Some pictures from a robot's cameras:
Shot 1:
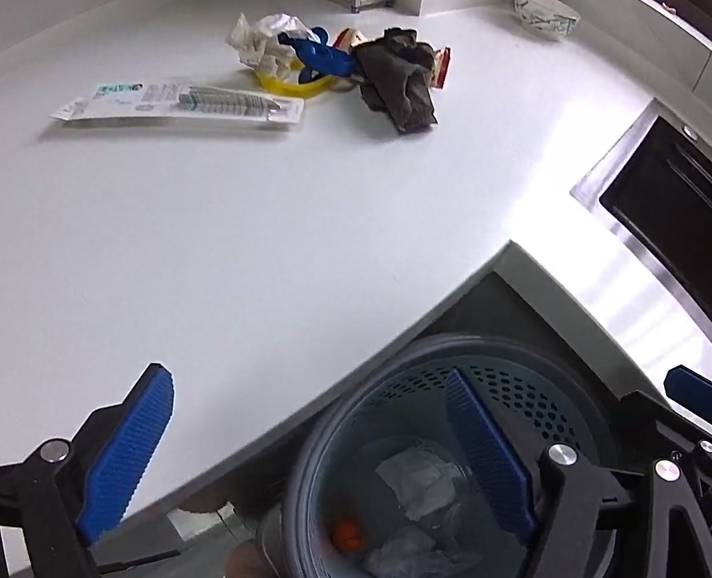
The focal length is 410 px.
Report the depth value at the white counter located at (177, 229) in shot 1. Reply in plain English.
0.24m, roughly.
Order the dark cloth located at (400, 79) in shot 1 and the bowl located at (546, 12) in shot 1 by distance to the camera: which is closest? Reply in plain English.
I'd say the dark cloth.
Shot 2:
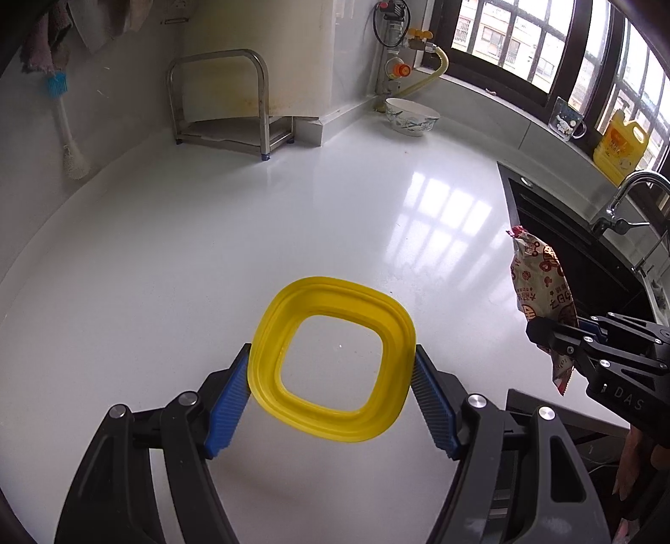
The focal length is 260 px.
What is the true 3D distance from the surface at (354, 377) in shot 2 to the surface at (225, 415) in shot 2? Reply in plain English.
Just about 0.12m.
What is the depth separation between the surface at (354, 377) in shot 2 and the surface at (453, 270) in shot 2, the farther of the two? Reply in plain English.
0.08m, approximately.
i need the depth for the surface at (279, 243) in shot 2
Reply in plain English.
About 0.25m.
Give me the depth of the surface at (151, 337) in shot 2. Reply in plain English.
Looks like 0.17m.
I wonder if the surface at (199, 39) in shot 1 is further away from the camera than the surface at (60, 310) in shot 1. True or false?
true
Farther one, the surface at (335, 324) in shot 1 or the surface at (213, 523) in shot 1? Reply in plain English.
The surface at (213, 523) in shot 1 is further away.
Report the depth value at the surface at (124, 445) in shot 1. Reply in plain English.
Looks like 0.08m.
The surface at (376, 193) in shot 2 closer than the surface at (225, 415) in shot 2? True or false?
false
